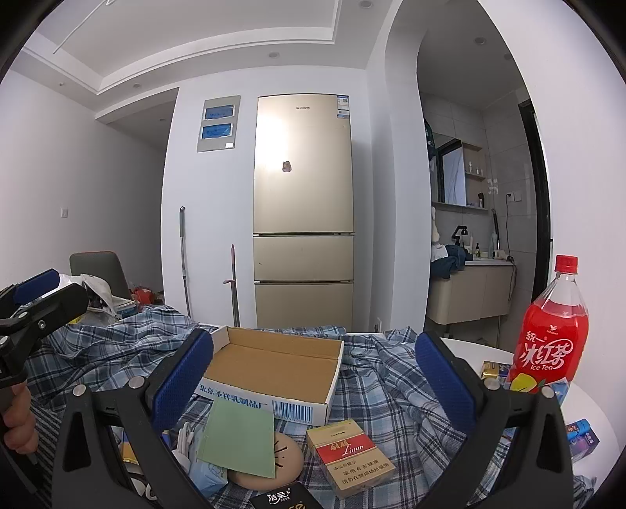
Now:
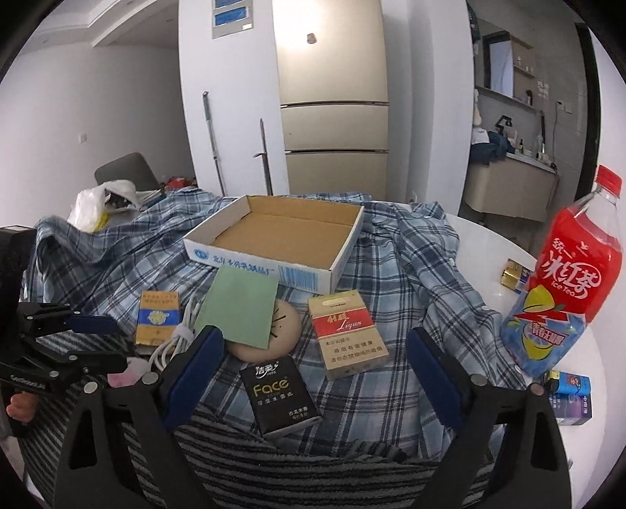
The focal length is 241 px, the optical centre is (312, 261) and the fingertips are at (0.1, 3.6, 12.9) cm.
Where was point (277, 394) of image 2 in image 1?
out of view
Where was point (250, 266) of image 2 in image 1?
[241, 399]
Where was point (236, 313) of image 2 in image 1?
[238, 445]
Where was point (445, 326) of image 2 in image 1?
[442, 433]
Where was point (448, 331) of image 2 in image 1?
[445, 437]
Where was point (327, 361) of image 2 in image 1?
[339, 483]
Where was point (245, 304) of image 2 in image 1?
[245, 436]
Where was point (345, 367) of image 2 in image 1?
[356, 486]
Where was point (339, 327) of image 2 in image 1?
[343, 452]
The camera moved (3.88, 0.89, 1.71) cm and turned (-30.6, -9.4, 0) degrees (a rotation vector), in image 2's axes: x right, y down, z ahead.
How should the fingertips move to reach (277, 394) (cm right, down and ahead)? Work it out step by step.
Same point in image 1: out of view, so can't triangulate
Depth: about 16.6 cm
Right of the camera: about -2.7 cm
Down from the camera: about 10.4 cm
From the fingertips = (right, down, depth) - fingertips = (-2.7, 10.4, 16.6) - (0.1, 3.6, 12.9) = (-2.8, 6.8, 3.7) cm
Between the fingers? no
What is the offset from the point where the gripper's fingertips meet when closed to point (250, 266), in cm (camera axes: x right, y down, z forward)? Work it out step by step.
Same point in image 1: (241, 399)
Lens distortion: too large to triangulate
Depth: about 29.8 cm
Right of the camera = (x - centre x) * depth / focal length = (250 - 312) * 29.8 / 241 = -7.7 cm
Down from the camera = (y - centre y) * depth / focal length = (266 - 261) * 29.8 / 241 = 0.6 cm
From the fingertips = (right, down, depth) - fingertips = (-7.7, 0.6, 29.8) - (0.1, 3.6, 12.9) = (-7.8, -3.0, 16.9) cm
Between the fingers? no
